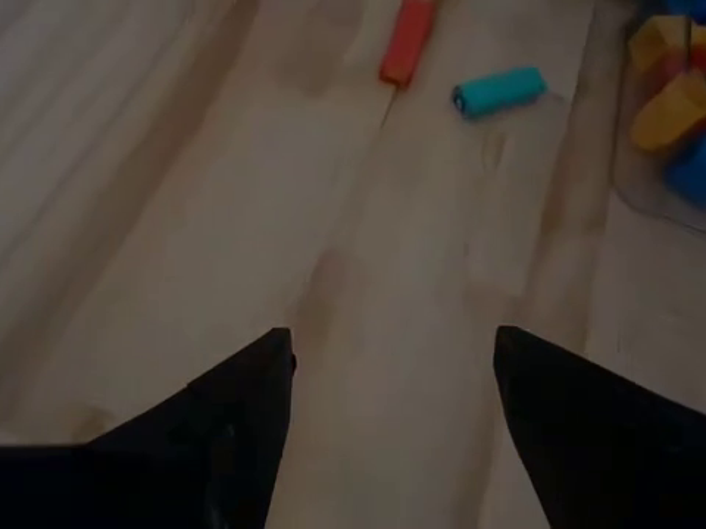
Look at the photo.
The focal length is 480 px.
| breadth of the teal bar at (x=497, y=90) | 28 mm |
| distance camera to the red bar at (x=408, y=41) | 368 mm |
| the teal bar at (x=497, y=90) depth from viewpoint | 363 mm |
